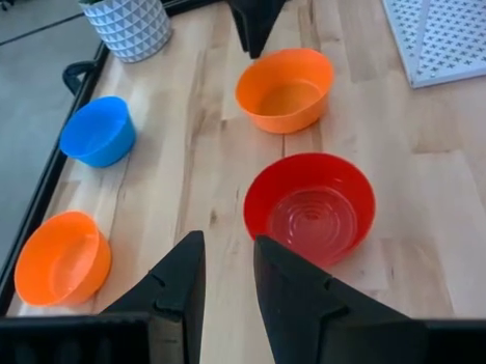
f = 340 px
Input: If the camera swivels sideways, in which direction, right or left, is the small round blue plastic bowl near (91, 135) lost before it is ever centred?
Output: right
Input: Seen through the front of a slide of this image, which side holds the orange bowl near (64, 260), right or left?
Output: left
